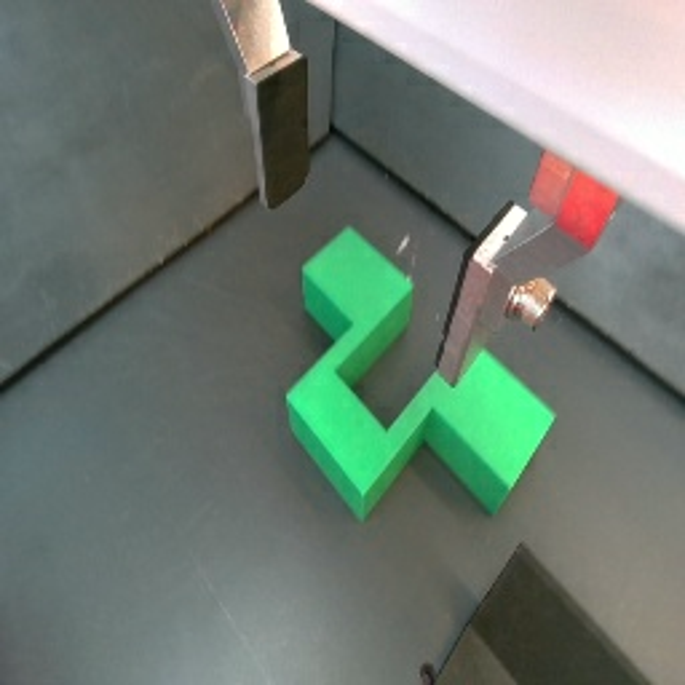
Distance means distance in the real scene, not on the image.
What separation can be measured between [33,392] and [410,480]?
0.25m

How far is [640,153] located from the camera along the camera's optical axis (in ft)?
0.20

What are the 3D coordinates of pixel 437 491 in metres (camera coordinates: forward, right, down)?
(0.241, 0.059, 0.063)

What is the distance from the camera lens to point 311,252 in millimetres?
328

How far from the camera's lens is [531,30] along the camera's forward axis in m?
0.06

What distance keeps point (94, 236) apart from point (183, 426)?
4.91 inches

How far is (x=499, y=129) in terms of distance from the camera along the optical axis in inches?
12.34

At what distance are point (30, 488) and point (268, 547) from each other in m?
0.14

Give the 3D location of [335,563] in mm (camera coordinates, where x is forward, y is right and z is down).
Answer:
(223, 1, 87)

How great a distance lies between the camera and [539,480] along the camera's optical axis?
24.3cm

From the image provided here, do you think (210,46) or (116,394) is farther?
(210,46)

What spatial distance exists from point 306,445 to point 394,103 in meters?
0.24

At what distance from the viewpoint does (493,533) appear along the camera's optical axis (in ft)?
0.75

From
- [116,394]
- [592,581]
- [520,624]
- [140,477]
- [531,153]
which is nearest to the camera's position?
[520,624]

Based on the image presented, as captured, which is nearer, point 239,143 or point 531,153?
point 531,153

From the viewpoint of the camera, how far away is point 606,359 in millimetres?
280

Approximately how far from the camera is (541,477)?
0.24 m

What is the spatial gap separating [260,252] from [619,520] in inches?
10.61

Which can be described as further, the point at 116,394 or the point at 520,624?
the point at 116,394

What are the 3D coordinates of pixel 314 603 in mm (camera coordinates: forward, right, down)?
(214, -10, 99)

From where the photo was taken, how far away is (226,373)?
0.913 ft

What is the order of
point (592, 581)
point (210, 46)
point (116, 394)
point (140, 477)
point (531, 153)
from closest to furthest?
point (592, 581) → point (140, 477) → point (116, 394) → point (531, 153) → point (210, 46)

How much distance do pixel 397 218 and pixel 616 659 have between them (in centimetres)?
25.5
